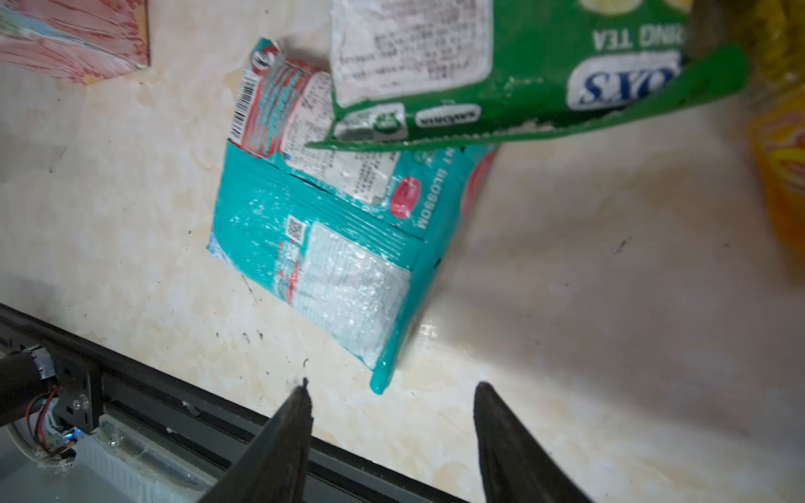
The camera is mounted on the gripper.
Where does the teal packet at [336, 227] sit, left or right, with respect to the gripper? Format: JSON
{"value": "left"}
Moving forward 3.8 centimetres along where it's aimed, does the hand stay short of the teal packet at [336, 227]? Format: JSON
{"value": true}
